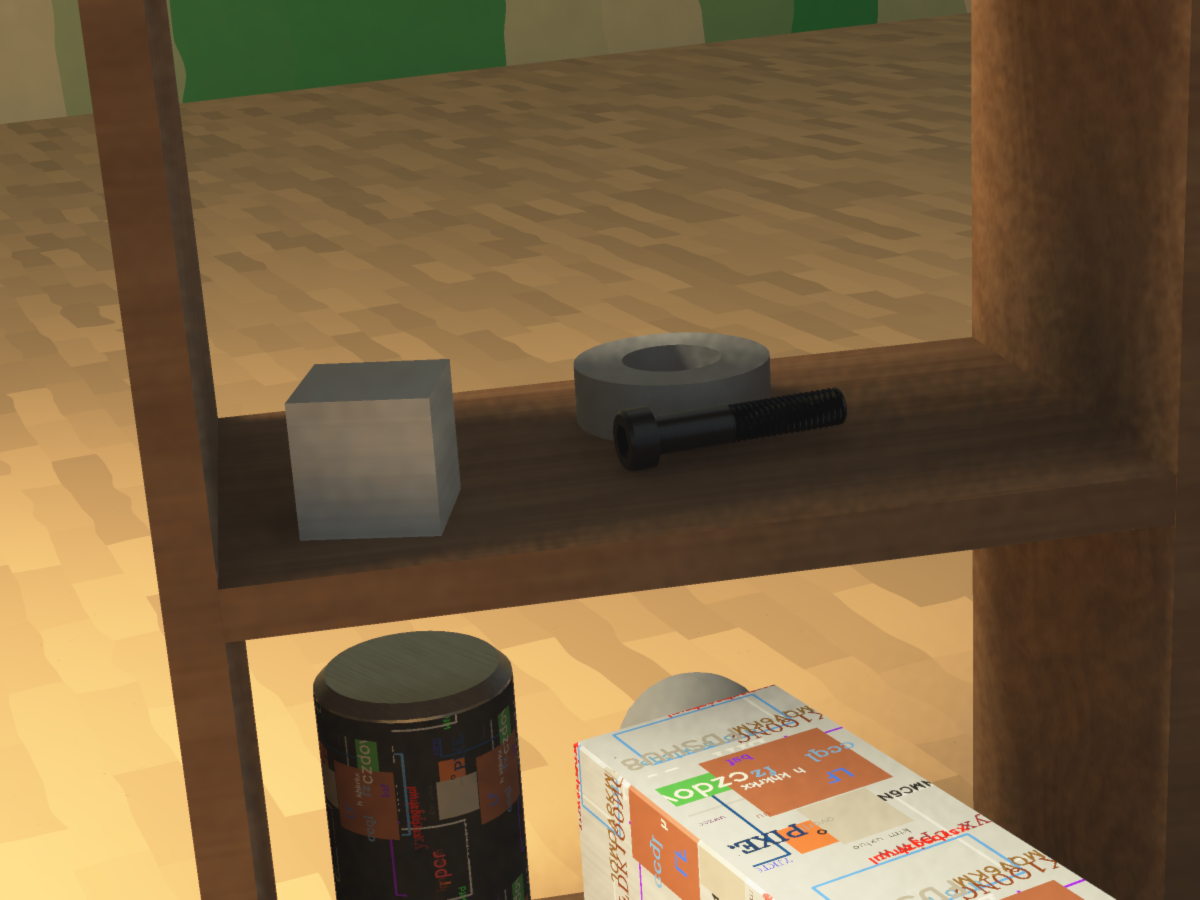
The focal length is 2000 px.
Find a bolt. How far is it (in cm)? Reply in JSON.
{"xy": [721, 425], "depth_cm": 59.5}
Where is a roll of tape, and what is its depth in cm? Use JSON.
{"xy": [634, 384], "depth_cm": 61.4}
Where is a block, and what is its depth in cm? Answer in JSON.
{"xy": [374, 449], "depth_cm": 54.4}
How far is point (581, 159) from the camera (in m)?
2.40
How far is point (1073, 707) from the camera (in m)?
0.66
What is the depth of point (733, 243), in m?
1.90
